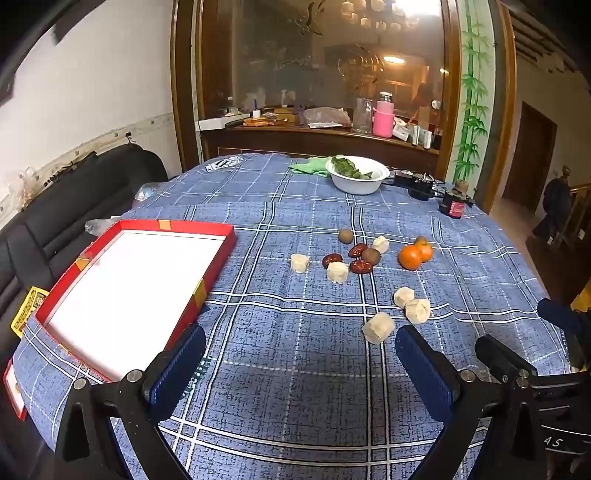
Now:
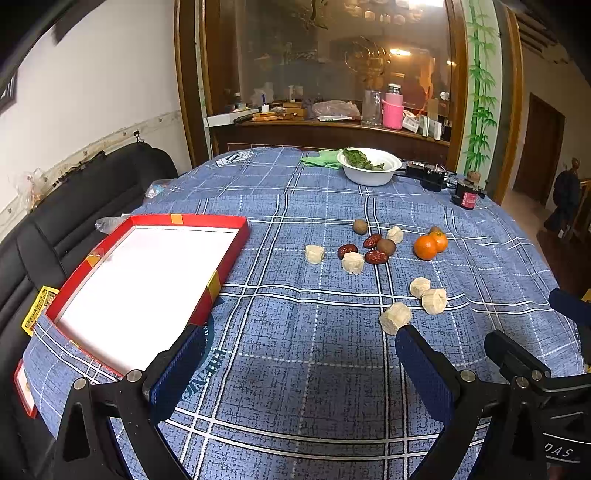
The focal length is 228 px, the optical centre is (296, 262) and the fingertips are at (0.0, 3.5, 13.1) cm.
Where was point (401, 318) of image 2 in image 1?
[384, 328]
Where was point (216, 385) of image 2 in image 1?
[202, 392]
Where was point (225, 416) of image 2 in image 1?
[210, 422]
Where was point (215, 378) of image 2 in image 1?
[201, 384]
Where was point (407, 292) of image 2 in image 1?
[391, 302]
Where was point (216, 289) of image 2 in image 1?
[202, 296]
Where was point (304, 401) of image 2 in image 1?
[287, 409]
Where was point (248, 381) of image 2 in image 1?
[233, 388]
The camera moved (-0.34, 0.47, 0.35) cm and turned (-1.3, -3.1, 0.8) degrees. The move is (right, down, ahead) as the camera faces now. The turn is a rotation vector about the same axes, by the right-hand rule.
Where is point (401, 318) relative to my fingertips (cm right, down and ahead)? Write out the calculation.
Same point in image 1: (384, 328)
Lens distortion: too large to triangulate
Depth by eye ≈ 19.0 cm
Right of the camera ≈ 9.6 cm
Down from the camera ≈ 5.2 cm
From the fingertips = (right, down, depth) - fingertips = (9.6, 5.2, 19.0) - (0.0, 3.5, 13.1) = (9.6, 1.7, 5.9) cm
If I closed now, would that point be between the fingertips? no
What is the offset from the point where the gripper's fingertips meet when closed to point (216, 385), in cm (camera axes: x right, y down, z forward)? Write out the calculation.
Same point in image 1: (202, 392)
Lens distortion: too large to triangulate
Depth by eye ≈ 16.7 cm
Right of the camera ≈ -6.9 cm
Down from the camera ≈ 10.6 cm
From the fingertips = (right, down, depth) - fingertips = (-6.9, 10.6, 16.7) - (0.0, 3.5, 13.1) = (-6.9, 7.1, 3.6) cm
If I closed now, would that point be between the fingertips? no
